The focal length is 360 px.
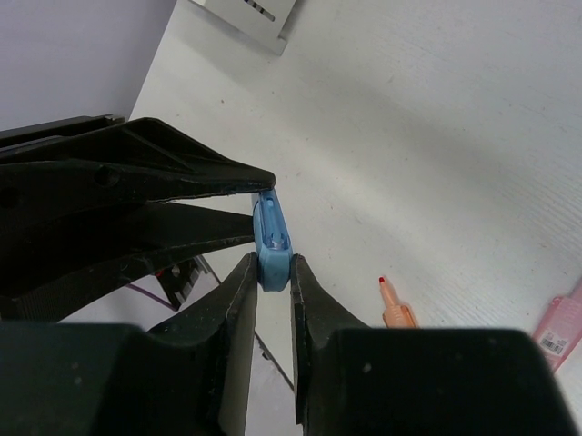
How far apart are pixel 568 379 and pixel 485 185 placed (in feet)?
0.543

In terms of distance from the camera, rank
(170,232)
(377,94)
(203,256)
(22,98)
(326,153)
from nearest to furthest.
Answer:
(170,232), (377,94), (326,153), (203,256), (22,98)

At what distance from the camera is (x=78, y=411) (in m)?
0.031

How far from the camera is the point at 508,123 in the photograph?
0.307m

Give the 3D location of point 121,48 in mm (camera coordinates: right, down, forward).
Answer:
(-331, -340, 686)

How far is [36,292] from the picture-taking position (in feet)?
0.449

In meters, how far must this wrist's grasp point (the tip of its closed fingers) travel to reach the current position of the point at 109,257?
0.076

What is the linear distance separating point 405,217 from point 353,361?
0.345 metres

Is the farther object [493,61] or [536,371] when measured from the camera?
[493,61]

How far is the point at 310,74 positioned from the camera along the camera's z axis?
1.465ft

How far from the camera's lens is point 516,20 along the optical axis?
30.8 cm

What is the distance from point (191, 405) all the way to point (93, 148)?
139mm

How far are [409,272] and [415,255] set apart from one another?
0.017m

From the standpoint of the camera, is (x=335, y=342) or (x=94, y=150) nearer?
(x=335, y=342)

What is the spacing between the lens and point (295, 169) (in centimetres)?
45.4

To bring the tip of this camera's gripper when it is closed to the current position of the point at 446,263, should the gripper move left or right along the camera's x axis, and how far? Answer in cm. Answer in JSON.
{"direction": "right", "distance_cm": 15.2}

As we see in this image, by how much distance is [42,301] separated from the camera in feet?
0.457

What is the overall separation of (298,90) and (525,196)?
11.32 inches

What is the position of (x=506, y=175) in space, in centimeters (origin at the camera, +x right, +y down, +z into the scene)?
(18.7, -4.1, 30.6)

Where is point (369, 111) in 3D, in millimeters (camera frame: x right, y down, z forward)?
(86, -124, 392)

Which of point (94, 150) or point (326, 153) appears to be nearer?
point (94, 150)

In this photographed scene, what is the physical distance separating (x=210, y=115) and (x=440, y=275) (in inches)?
16.58

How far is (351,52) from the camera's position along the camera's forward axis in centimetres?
41.1

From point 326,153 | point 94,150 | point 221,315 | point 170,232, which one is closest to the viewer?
point 221,315

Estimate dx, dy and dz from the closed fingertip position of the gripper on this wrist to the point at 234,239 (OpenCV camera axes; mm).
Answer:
(-23, -8, 35)

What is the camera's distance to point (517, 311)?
29.6cm

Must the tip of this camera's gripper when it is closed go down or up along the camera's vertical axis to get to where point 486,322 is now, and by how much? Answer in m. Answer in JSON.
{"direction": "down", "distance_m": 0.070}
